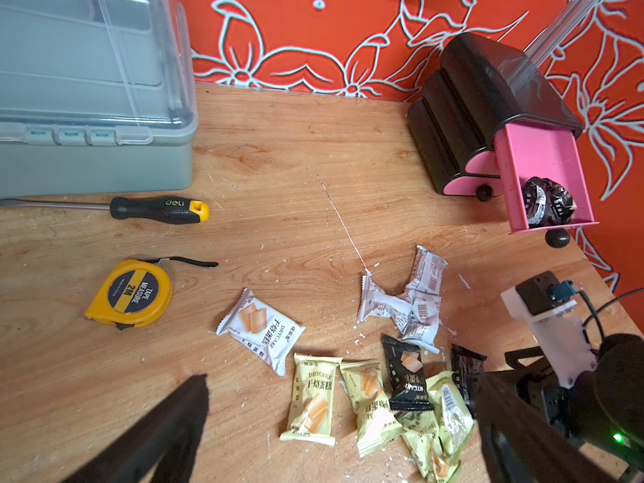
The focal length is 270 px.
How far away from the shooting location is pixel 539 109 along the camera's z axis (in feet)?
1.31

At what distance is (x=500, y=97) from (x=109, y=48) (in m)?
0.47

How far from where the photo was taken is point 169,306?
299mm

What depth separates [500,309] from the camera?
428mm

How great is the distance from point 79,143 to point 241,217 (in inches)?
6.67

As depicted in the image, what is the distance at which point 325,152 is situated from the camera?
1.549 ft

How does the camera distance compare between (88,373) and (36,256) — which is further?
(36,256)

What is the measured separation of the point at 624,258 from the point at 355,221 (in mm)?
637

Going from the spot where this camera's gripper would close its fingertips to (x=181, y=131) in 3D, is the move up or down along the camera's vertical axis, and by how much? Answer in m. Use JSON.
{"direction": "up", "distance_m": 0.149}

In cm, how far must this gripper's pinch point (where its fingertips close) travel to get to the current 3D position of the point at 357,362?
24.7

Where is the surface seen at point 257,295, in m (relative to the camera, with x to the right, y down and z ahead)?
(-0.075, 0.060, 0.329)

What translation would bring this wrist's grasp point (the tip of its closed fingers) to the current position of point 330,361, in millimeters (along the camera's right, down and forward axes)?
(5, 76, 208)

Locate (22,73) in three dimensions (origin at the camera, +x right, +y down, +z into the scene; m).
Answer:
(-0.221, -0.116, 0.210)

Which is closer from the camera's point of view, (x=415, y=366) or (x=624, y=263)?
(x=415, y=366)

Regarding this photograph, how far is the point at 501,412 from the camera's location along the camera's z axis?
7.4 centimetres

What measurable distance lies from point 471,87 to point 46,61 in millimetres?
500

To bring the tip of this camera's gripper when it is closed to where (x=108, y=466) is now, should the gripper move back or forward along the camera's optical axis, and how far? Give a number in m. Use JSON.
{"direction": "back", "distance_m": 0.031}

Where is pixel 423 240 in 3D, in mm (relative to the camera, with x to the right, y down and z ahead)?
(172, -3, 447)

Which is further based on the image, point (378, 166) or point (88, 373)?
point (378, 166)

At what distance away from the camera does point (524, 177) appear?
0.39 metres

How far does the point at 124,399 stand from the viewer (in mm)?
256

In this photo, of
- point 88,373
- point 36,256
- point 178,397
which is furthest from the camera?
point 36,256

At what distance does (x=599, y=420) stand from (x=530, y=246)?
0.40 m

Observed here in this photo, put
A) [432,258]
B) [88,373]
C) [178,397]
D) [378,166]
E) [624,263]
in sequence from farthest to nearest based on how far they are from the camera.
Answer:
1. [624,263]
2. [378,166]
3. [432,258]
4. [88,373]
5. [178,397]

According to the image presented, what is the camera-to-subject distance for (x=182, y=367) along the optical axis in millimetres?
278

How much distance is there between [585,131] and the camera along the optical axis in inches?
23.12

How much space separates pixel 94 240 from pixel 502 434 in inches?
14.94
